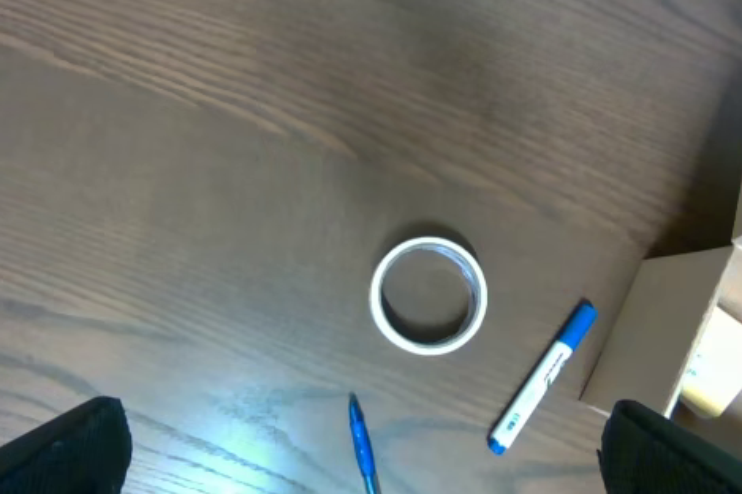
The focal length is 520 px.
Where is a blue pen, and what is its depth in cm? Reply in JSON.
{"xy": [521, 409], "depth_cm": 40.3}
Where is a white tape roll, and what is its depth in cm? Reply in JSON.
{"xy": [432, 244], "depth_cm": 41.0}
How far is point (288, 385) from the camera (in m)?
0.404
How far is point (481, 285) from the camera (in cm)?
40.2
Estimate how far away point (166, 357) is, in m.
0.400
